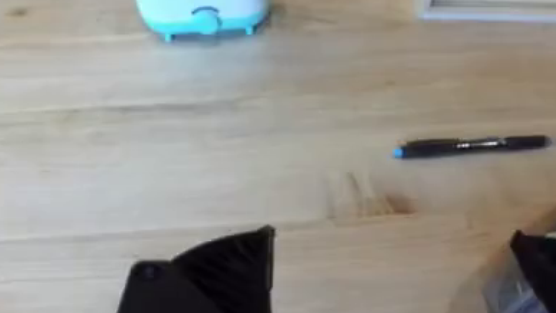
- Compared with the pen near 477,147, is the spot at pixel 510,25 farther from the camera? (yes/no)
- Yes.
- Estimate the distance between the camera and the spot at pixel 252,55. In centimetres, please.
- It's 53.4 centimetres away.
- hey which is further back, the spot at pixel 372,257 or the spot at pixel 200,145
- The spot at pixel 200,145, I'd say.
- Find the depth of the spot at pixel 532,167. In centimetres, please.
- Close to 44.7 centimetres.
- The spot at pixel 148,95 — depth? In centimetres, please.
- 50.5 centimetres from the camera.
